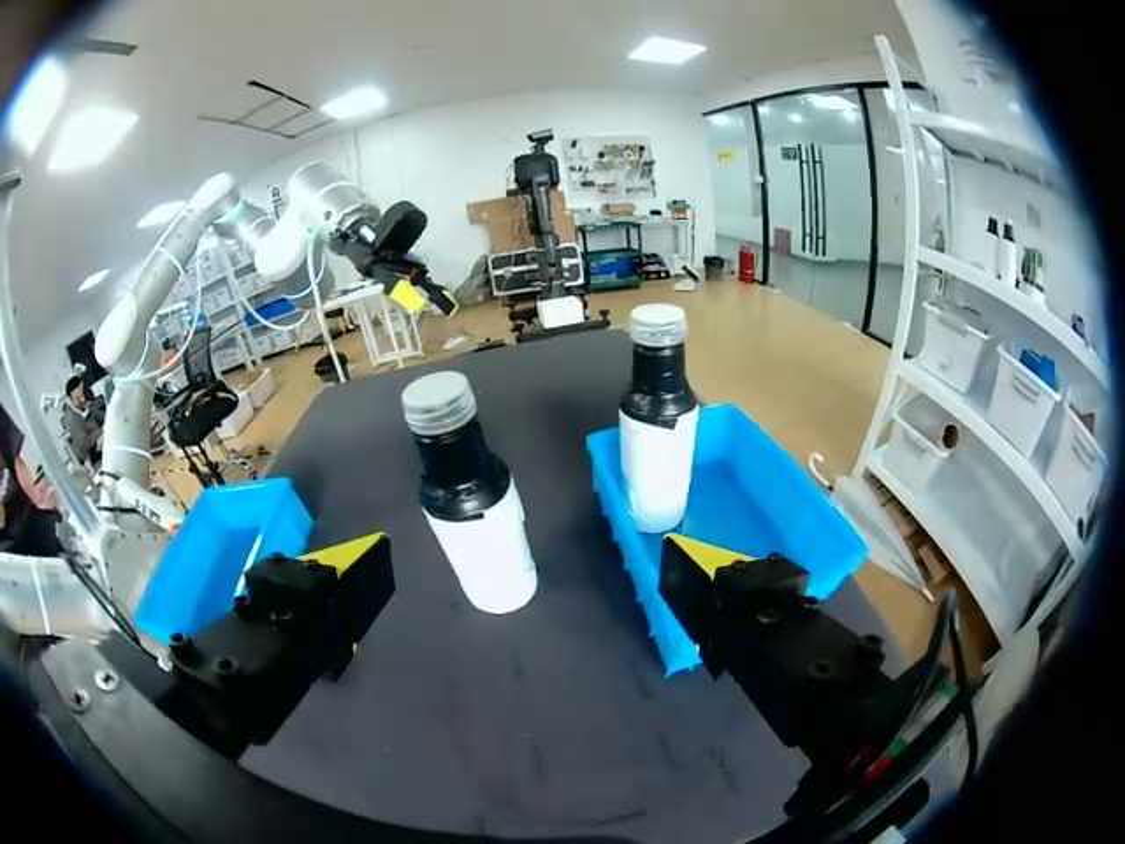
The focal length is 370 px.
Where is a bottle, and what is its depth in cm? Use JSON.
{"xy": [470, 496], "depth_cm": 21.4}
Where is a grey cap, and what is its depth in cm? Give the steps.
Pixel: (440, 403)
Edges: (405, 414), (472, 392)
Size in pixels = √((472 − 405)² + (414 − 392)²) = 71 px
Real size ≈ 3.8 cm
Depth = focal length × real size ÷ size in pixels = 370 × 3.8 ÷ 71 = 19.8 cm
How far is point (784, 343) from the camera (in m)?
2.289
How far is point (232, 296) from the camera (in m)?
3.267
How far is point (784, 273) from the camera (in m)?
3.187
